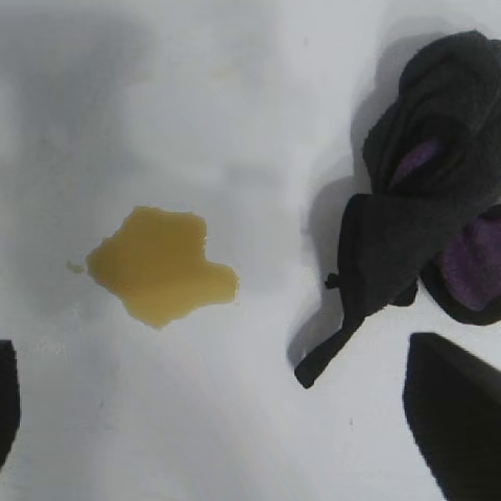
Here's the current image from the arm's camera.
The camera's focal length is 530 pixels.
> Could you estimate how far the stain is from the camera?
270mm
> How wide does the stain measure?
59mm
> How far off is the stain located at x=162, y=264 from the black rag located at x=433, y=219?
130mm
